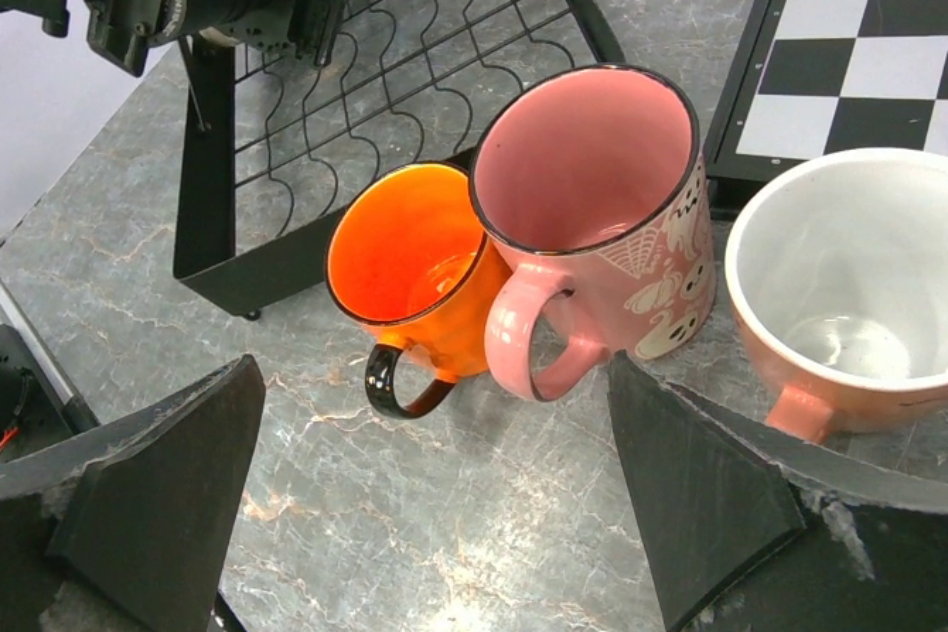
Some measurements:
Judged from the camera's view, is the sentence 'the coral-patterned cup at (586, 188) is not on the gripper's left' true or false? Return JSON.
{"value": "true"}
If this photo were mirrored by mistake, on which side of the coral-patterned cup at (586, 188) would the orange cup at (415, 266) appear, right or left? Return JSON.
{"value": "right"}
